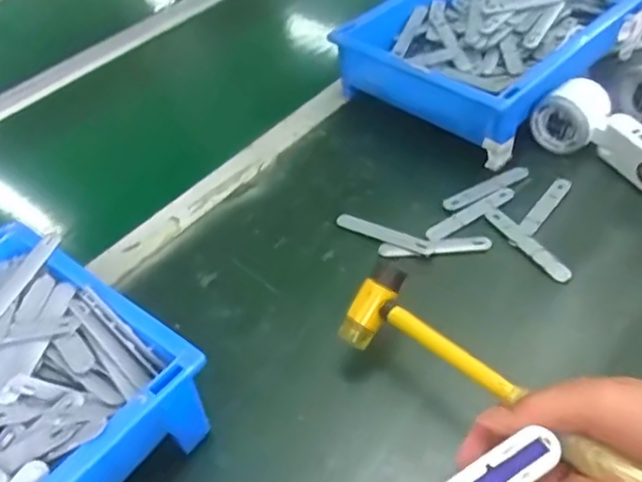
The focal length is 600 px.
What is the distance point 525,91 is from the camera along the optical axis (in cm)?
55.3

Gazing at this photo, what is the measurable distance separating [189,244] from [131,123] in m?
1.674

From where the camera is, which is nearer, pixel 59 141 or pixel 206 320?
pixel 206 320

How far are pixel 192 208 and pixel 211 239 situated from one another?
0.164 feet

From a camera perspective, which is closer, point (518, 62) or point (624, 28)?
point (518, 62)

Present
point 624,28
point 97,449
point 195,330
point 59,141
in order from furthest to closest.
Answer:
point 59,141 → point 624,28 → point 195,330 → point 97,449

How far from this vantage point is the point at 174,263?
53.3cm

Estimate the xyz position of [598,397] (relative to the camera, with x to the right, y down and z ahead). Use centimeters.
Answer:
(14.7, 8.3, 32.0)

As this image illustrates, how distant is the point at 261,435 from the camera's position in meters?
0.421

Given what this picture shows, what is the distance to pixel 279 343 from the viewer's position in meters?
0.463

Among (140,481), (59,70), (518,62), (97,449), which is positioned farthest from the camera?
(59,70)

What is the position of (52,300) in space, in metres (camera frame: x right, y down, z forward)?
(-0.182, 0.041, 0.410)

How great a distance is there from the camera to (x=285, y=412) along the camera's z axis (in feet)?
1.413

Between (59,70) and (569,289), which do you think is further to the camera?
(59,70)

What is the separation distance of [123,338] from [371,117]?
359 mm

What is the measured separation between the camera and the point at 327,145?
0.626m

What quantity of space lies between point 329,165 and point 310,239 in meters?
0.100

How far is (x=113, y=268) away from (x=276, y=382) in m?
0.189

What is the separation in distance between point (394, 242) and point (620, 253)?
18.7cm

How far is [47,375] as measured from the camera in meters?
0.382

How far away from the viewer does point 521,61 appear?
0.603 metres

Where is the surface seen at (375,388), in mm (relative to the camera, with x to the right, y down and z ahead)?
(39, 107, 438)

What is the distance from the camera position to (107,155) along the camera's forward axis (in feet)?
7.256
